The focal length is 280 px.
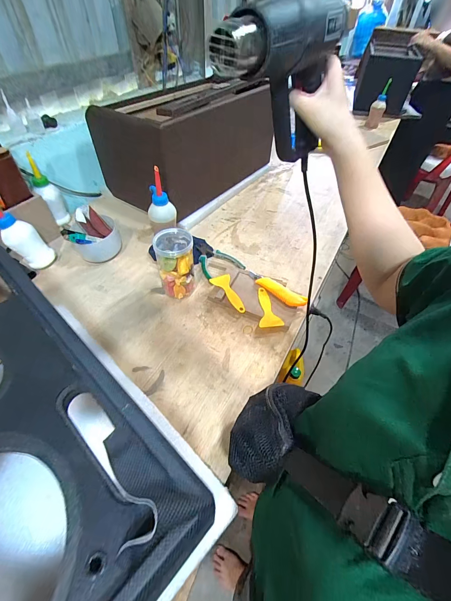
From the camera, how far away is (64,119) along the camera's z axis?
33.98 inches

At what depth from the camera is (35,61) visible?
80.1 centimetres

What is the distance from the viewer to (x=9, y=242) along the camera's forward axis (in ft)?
2.20

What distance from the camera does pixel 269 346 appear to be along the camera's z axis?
0.61 m

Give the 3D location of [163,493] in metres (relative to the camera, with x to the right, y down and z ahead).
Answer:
(-0.043, 0.134, 0.192)

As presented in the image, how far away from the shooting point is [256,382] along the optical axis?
1.815 ft

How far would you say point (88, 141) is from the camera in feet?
2.94

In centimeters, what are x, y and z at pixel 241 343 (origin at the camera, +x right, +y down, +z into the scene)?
(3.6, 9.4, 60.8)

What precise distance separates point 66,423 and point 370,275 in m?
0.41

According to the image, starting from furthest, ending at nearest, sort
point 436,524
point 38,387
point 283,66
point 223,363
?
point 223,363
point 283,66
point 38,387
point 436,524

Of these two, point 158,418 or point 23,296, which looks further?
point 158,418

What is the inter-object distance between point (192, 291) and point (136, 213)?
0.41 meters

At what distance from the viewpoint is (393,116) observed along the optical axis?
71.12 inches

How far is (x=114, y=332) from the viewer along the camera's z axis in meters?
0.62

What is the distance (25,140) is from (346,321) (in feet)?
5.77

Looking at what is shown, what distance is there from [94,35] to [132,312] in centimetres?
96.0

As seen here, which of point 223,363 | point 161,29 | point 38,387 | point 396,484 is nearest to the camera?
point 396,484

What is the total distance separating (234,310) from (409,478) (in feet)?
1.69

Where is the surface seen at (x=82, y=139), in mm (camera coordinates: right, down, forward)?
(-456, -513, 880)

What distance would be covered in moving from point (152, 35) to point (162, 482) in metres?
1.39

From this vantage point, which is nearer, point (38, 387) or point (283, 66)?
point (38, 387)

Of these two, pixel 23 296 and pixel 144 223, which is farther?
pixel 144 223

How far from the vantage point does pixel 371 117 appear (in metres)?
1.67
